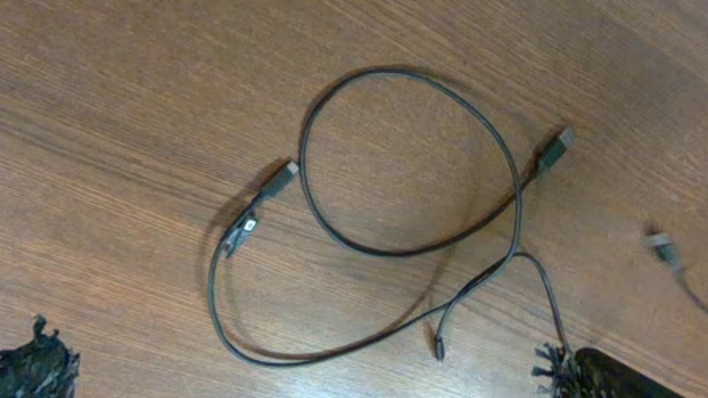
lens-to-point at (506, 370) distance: 462 mm.
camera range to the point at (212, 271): 361 mm.
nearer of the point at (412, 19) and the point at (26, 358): The point at (26, 358).
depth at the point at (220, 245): 358 mm.
